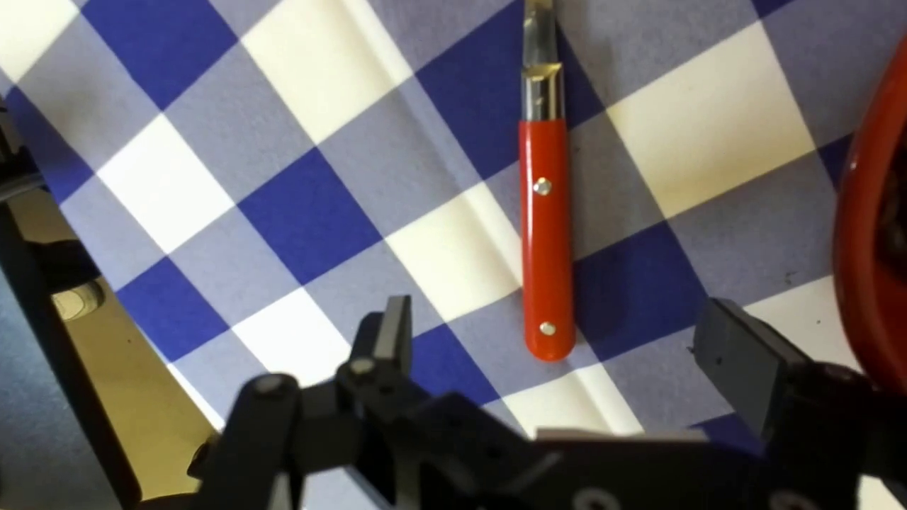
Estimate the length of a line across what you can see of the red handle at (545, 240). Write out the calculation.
Physical span ≈ 1.6 cm
Opposite edges: (522, 241), (569, 239)
Span in the image = √((569 - 522)² + (241 - 239)²) = 47 px
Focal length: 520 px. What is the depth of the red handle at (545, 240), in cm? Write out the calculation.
Distance = focal length · physical span / span in the image = 520 · 1.6 / 47 = 17.7 cm
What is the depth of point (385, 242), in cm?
19.7
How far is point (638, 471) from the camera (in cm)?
8.9
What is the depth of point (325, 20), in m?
0.16
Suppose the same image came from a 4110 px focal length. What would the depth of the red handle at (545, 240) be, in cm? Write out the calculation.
Distance = focal length · physical span / span in the image = 4110 · 1.6 / 47 = 139.9 cm
